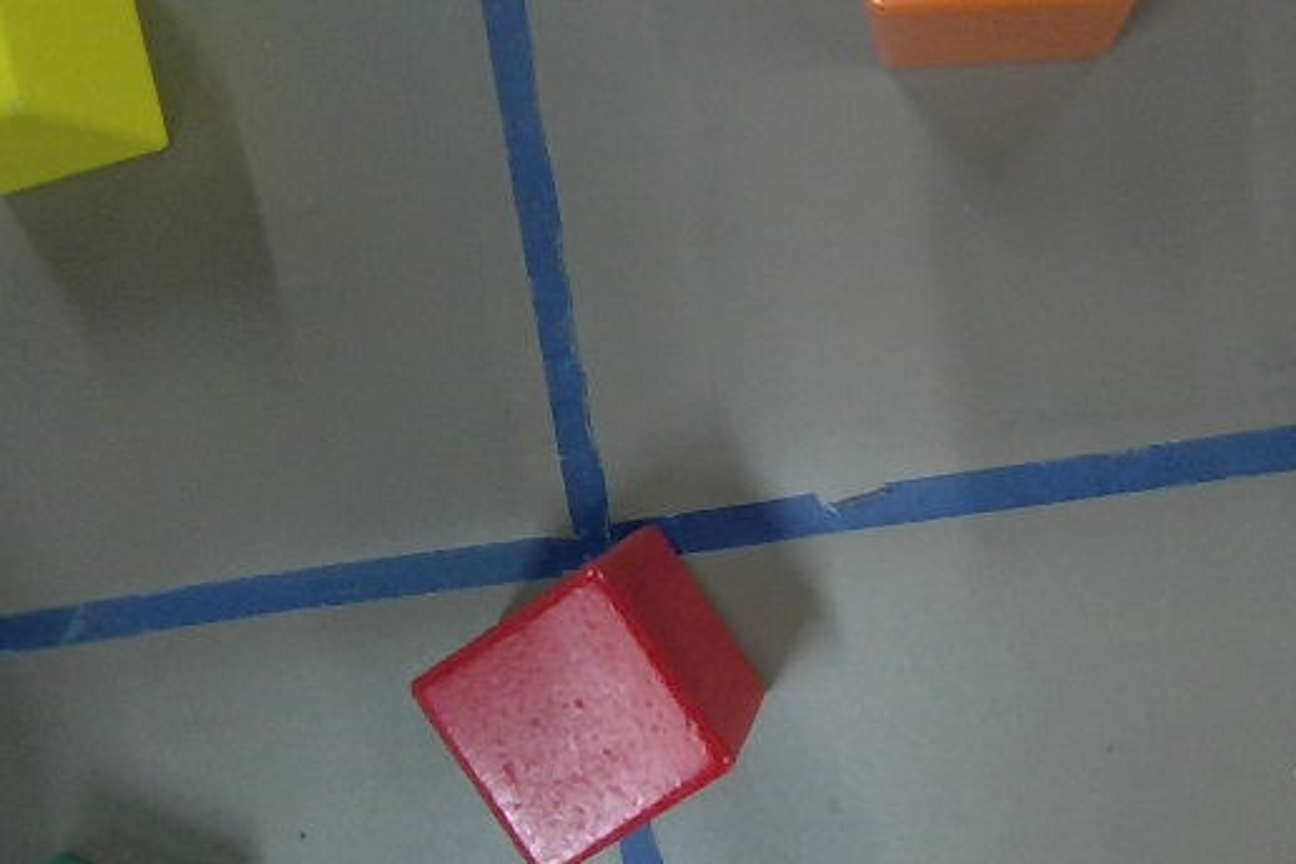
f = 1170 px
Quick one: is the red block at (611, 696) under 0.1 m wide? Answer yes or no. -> yes
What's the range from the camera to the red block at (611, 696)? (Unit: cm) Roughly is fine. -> About 23 cm.
